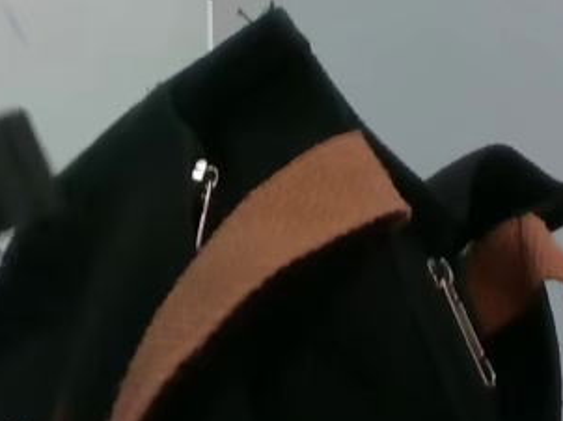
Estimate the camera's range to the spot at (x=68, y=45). ~735 millimetres.
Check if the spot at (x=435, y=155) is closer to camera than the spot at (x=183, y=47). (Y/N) Y.
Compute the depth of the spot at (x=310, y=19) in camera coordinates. ~717 millimetres.
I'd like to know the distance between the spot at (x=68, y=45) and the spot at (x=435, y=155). ~252 millimetres.
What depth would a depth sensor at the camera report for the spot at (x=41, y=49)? ~726 millimetres.
